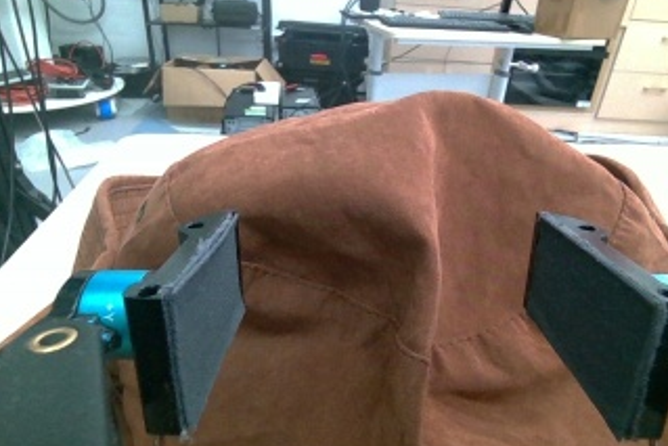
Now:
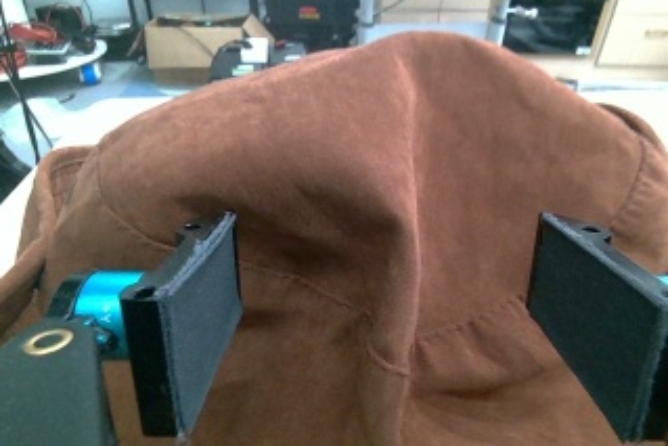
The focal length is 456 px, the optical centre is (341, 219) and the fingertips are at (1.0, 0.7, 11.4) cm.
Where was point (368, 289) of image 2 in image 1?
[396, 299]
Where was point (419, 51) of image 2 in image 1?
[439, 107]
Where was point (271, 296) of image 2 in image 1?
[309, 305]
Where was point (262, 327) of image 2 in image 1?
[299, 333]
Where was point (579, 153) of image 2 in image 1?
[570, 195]
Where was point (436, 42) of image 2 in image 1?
[453, 100]
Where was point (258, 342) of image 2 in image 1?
[295, 346]
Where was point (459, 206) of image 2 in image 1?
[470, 235]
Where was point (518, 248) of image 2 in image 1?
[519, 272]
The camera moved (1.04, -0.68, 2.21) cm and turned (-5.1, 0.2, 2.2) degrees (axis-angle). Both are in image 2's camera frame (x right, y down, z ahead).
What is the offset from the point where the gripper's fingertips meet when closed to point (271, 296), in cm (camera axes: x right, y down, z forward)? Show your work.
Match in image 1: (309, 305)
Lens distortion: small
With the camera's turn undone = (309, 305) rotated by (5.1, -0.2, -2.2) degrees = (310, 265)
Parallax in x = 310 − 271 = 39 px
Pixels from centre = 310 − 341 = -31 px
Depth = (focal length × move right − pixels from centre × move ahead) ÷ parallax = (456 × 1.04 − (-31) × 2.21) ÷ 39 = (474.24 − (-68.51)) ÷ 39 = 542.75 ÷ 39 = 13.9 cm
Right of the camera = (x − centre x) × depth ÷ focal length = (271 − 341) × 13.9 ÷ 456 = -2.1 cm
Down from the camera = (y − centre y) × depth ÷ focal length = (296 − 219) × 13.9 ÷ 456 = 2.3 cm
Offset = (right, down, depth) − fingertips = (-2.1, 2.3, 13.9) − (1.0, 0.7, 11.4) = (-3.1, 1.6, 2.5) cm
Between the fingers? no
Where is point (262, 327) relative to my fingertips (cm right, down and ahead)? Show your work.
Match in image 1: (299, 333)
Lens distortion: small
With the camera's turn undone = (299, 333) rotated by (5.1, -0.2, -2.2) degrees = (302, 292)
Parallax in x = 302 − 262 = 40 px
Pixels from centre = 302 − 341 = -39 px
Depth = (focal length × move right − pixels from centre × move ahead) ÷ parallax = (456 × 1.04 − (-39) × 2.21) ÷ 40 = (474.24 − (-86.19)) ÷ 40 = 560.43 ÷ 40 = 14.0 cm
Right of the camera = (x − centre x) × depth ÷ focal length = (262 − 341) × 14.0 ÷ 456 = -2.4 cm
Down from the camera = (y − centre y) × depth ÷ focal length = (327 − 219) × 14.0 ÷ 456 = 3.3 cm
Offset = (right, down, depth) − fingertips = (-2.4, 3.3, 14.0) − (1.0, 0.7, 11.4) = (-3.4, 2.6, 2.6) cm
Between the fingers? no
